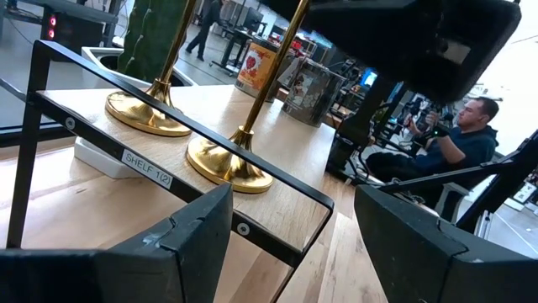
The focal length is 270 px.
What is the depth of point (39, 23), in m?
2.60
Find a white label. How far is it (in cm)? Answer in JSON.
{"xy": [149, 169], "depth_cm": 16.6}
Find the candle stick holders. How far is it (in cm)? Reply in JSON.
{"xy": [225, 162], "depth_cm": 18.4}
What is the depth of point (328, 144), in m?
0.39
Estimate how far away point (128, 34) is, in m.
0.32
